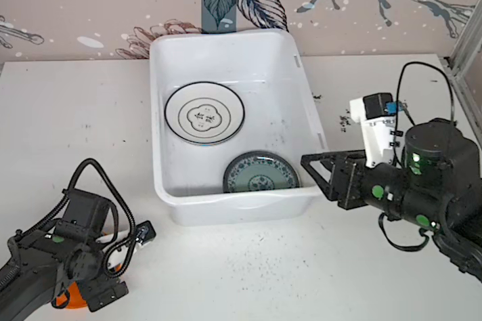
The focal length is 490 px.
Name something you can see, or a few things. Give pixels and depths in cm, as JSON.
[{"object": "teal patterned plate", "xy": [256, 170], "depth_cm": 101.9}, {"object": "white plate green rim", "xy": [198, 112], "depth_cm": 111.1}]
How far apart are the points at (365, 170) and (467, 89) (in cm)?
78.9
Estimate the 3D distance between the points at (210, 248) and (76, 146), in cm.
37.7
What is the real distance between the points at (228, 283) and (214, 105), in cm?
40.1
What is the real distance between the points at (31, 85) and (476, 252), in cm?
102.6
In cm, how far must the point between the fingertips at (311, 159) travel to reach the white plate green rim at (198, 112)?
43.9
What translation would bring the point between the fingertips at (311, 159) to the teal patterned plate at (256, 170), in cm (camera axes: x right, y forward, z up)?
-4.1, 31.1, -5.7
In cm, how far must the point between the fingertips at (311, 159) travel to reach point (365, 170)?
10.4
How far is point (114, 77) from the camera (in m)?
1.23
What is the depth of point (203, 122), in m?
1.10
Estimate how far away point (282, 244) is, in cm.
93.4
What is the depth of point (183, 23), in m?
1.20
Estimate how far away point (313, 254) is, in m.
0.92
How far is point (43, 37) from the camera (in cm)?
122.2
